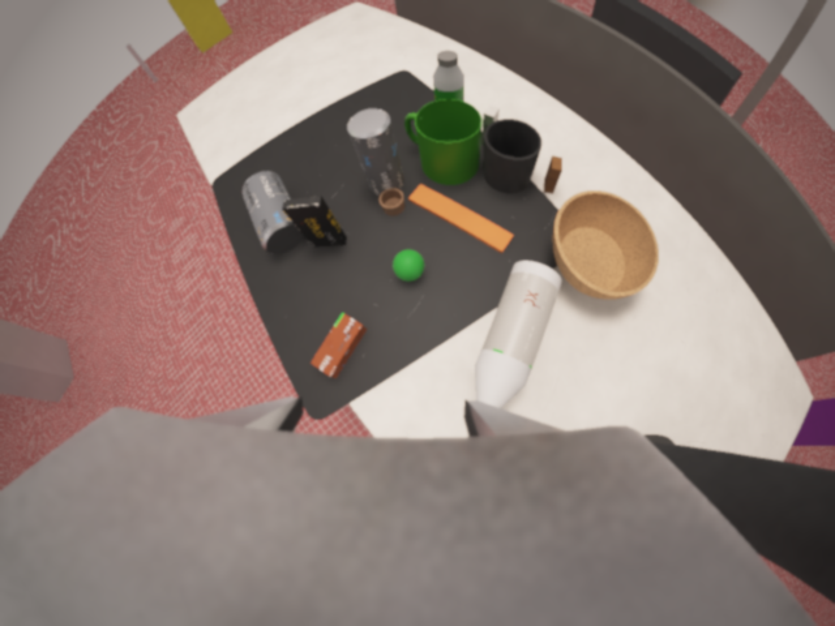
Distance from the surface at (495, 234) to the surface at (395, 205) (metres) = 0.14
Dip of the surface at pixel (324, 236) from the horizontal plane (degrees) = 90
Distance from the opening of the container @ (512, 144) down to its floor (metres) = 0.07
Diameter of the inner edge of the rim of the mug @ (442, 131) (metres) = 0.09
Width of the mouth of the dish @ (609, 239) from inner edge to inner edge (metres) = 0.14
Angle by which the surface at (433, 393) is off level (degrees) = 0
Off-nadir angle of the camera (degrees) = 16
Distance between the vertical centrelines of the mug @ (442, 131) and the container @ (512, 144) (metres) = 0.09
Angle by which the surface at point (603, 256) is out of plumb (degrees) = 90
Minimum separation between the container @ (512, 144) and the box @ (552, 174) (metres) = 0.02
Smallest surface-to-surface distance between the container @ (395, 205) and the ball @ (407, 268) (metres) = 0.07
